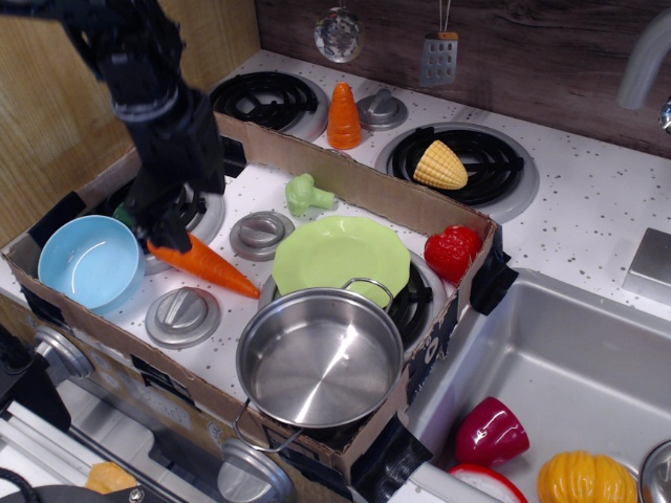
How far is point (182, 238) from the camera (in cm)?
42.0
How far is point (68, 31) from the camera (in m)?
0.326
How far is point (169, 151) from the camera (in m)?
0.382
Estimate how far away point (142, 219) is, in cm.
38.9
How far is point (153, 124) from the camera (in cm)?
36.7
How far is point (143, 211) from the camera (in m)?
0.392
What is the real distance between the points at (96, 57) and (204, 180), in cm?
13.8
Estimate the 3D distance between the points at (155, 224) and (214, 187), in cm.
7.7
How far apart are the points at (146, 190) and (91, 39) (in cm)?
9.0
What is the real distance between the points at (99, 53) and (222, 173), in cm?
13.6
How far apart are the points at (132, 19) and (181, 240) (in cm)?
14.7
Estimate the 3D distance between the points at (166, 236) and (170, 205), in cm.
2.0
